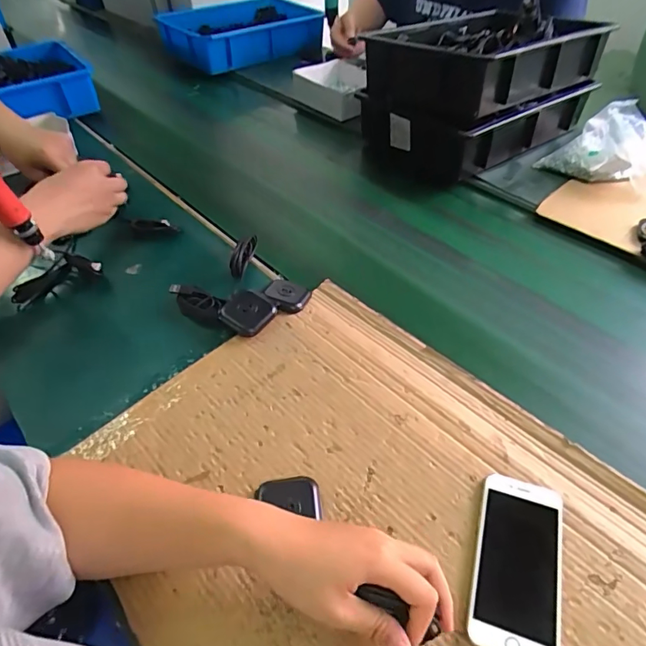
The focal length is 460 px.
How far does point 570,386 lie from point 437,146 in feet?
1.602

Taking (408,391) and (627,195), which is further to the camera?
(627,195)

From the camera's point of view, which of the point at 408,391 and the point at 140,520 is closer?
the point at 140,520

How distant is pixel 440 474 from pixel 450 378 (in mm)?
119

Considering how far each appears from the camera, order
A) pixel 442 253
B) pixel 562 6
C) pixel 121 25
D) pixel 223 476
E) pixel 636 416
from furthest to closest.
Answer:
1. pixel 121 25
2. pixel 562 6
3. pixel 442 253
4. pixel 636 416
5. pixel 223 476

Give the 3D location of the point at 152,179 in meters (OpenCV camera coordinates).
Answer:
(-0.309, -0.261, 0.840)

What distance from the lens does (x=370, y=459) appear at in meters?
0.453

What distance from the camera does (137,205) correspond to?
0.782m

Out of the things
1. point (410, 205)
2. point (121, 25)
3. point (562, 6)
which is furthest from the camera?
point (121, 25)

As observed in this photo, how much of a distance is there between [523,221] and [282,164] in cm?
48.1

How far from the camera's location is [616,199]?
2.441 feet

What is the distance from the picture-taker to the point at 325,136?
3.435 feet

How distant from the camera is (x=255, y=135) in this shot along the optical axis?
99.7cm

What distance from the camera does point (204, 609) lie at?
0.379 m

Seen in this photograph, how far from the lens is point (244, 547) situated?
12.94 inches

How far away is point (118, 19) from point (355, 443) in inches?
74.02

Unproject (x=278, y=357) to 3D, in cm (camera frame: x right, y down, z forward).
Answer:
(-5.2, 4.0, 54.2)

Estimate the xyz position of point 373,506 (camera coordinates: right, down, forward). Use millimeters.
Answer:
(46, 166, 426)

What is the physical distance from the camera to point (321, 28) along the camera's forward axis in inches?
51.81

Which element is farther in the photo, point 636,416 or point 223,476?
point 636,416

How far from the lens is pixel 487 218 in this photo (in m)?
0.743

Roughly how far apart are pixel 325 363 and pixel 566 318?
0.318m

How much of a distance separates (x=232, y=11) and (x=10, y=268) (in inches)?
44.82
